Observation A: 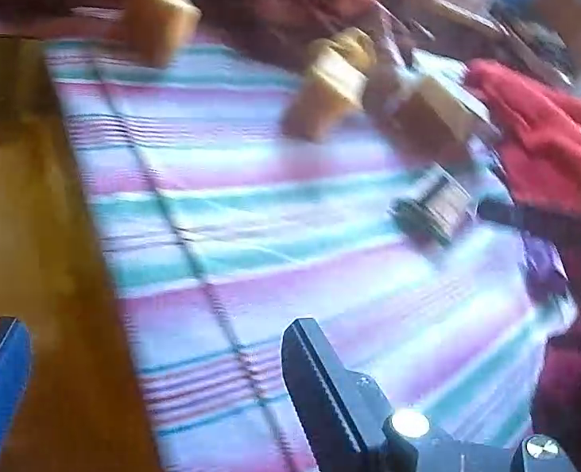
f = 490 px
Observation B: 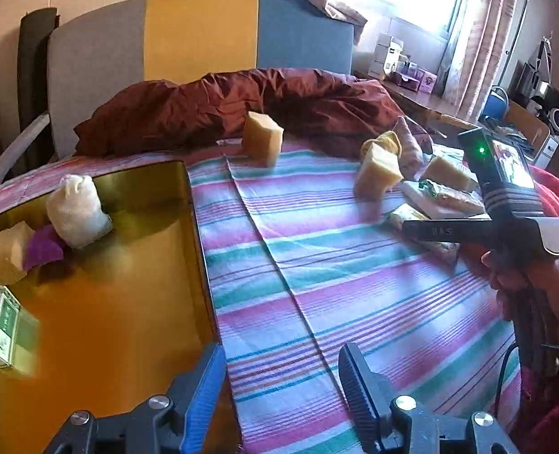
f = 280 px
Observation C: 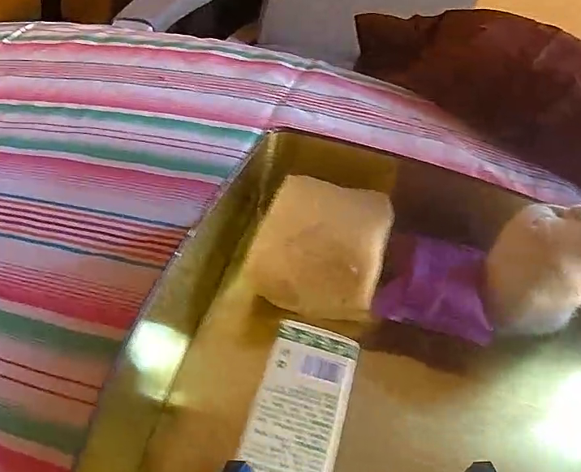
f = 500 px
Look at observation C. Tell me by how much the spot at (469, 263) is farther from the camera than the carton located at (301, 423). 7 cm
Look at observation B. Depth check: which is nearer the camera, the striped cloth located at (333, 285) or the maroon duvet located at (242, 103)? the striped cloth
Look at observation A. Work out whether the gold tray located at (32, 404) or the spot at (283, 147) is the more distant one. the spot at (283, 147)
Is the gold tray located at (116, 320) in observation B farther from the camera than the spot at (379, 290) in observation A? no
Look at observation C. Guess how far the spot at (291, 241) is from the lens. 21 cm
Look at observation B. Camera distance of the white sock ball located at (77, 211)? 21 cm
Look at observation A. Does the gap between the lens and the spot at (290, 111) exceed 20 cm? yes
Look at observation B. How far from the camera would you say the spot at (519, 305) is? 16 cm
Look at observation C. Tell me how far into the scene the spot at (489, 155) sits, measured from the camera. 36 cm
